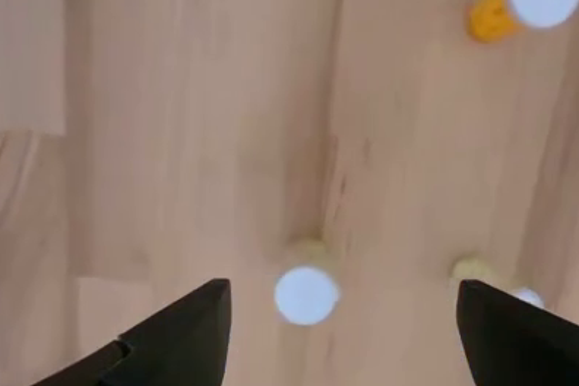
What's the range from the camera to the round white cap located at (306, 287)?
approximately 19.4 centimetres
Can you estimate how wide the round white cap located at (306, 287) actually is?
approximately 2.5 centimetres
